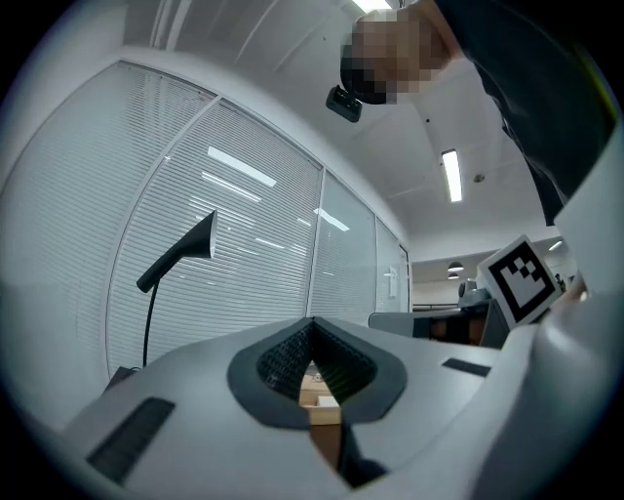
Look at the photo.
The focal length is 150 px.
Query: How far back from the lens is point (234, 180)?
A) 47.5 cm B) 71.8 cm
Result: B
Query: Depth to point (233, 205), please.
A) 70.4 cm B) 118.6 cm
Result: A
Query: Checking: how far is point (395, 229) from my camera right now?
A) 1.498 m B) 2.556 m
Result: B
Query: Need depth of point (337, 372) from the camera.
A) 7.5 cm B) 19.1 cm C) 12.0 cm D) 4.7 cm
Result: A
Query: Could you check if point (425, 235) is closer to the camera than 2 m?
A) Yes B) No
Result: B
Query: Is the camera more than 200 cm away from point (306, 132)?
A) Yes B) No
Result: B
